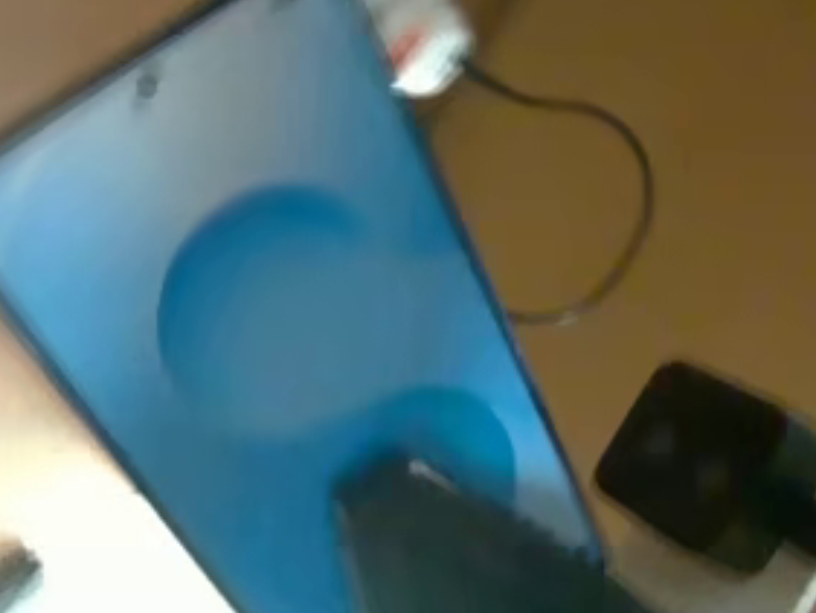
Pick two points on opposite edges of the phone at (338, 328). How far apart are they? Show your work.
True size ≈ 7.3 cm
Opposite edges: (138, 484), (464, 231)
Size in pixels = √((464 - 138)² + (484 - 231)²) = 413 px
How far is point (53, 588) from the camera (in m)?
0.854
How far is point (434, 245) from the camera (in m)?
0.171
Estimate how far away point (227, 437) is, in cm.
16.5
